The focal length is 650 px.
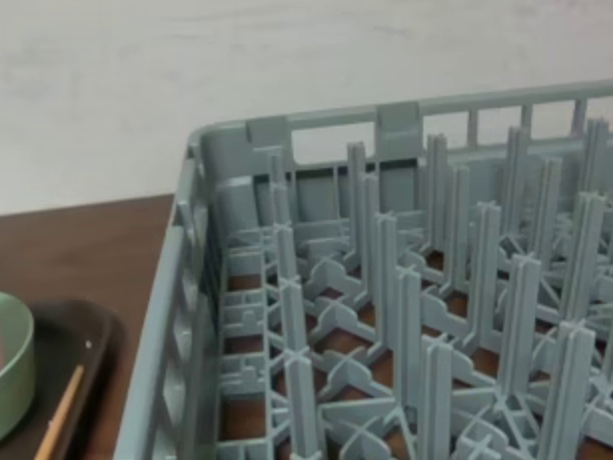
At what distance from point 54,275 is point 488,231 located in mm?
328

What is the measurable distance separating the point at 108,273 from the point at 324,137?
0.20m

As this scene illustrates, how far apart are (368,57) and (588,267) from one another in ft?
0.99

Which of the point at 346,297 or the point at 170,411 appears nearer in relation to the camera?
the point at 170,411

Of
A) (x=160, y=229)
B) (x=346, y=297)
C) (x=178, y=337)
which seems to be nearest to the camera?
(x=178, y=337)

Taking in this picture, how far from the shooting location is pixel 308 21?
0.56 meters

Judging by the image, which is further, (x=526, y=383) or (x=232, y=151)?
(x=232, y=151)

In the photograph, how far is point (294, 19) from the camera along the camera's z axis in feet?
1.83

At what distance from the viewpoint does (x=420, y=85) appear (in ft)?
1.95

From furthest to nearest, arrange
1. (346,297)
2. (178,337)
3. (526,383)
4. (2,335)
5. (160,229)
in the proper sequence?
(160,229), (346,297), (2,335), (526,383), (178,337)

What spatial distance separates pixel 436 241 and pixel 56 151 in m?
0.35

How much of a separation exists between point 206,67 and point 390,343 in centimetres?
31.4

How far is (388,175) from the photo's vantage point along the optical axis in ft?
1.60

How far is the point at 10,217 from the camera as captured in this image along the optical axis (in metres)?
0.60

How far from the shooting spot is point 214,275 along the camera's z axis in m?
0.41

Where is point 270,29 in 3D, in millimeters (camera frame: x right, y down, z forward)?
(-31, -169, 558)

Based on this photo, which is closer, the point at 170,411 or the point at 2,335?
the point at 170,411

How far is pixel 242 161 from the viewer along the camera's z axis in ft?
1.55

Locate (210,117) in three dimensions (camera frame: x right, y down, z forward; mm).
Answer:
(-86, -100, 585)

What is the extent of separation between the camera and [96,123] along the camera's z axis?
0.58 metres

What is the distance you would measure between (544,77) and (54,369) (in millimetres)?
482

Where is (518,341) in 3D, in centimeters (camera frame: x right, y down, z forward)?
(10.1, 5.3, 31.2)

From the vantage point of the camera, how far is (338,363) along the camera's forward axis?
0.35 meters
